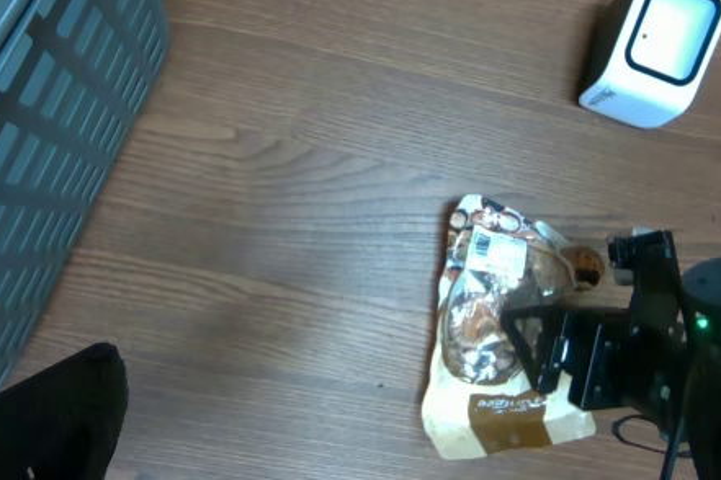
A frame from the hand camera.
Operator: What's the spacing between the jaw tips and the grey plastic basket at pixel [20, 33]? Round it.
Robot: Close to 19 cm.
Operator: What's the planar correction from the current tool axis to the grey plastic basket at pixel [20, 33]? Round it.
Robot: It's 14 cm to the left and 4 cm up.
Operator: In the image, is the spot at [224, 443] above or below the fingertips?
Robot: The spot at [224, 443] appears below the fingertips in the image.
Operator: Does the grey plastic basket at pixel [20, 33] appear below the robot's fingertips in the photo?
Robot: No.
